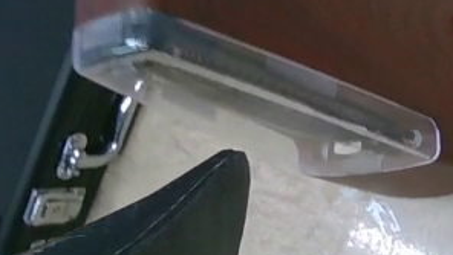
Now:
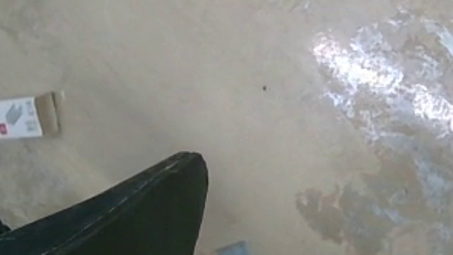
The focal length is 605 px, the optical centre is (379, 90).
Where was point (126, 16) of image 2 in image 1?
out of view
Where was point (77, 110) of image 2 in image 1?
out of view
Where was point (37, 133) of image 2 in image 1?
out of view
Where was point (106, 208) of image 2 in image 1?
on the gripper
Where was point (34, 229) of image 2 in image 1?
on the gripper
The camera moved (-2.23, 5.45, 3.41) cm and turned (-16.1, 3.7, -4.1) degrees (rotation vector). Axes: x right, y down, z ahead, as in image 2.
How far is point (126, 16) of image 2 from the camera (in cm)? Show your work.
Match in image 1: out of view, so can't triangulate
Depth ~ 40.9 cm
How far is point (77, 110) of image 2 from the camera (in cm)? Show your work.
Match in image 1: out of view, so can't triangulate
Depth ~ 44.4 cm
